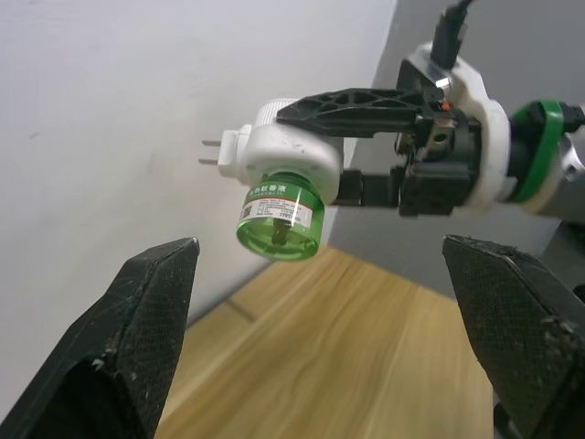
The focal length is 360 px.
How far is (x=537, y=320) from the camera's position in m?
0.07

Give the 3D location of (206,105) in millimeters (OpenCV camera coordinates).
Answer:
(-70, -91, 293)

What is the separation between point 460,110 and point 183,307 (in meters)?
0.17

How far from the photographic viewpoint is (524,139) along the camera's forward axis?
0.18m

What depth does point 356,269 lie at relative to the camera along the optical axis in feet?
1.81

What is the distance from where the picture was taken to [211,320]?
0.39m

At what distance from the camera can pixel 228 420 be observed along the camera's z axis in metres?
0.29

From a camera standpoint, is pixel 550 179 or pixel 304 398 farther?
pixel 304 398

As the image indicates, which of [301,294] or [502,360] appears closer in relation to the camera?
[502,360]

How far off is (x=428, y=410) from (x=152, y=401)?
0.34 m

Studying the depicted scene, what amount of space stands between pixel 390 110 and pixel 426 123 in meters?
0.02

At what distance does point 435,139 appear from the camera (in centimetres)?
17.5

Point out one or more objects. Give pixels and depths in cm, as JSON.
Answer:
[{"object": "heater", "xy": [284, 151], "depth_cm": 16.4}]

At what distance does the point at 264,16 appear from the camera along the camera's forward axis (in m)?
0.32

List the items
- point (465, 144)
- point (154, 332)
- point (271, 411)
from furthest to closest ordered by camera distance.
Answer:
point (271, 411), point (465, 144), point (154, 332)

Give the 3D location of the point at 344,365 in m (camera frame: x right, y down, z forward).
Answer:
(0.054, 0.153, 0.371)

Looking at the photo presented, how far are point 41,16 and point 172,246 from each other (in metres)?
0.16

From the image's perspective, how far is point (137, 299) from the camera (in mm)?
66
